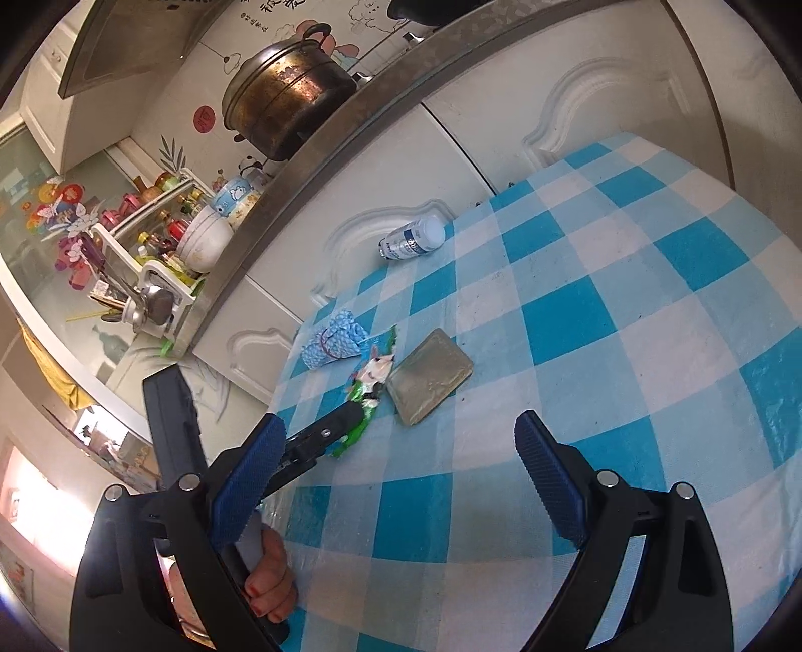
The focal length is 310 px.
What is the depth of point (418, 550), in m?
0.144
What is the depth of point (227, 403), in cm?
83.0
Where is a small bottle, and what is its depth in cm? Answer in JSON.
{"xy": [421, 236], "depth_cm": 34.8}
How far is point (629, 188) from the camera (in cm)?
19.9
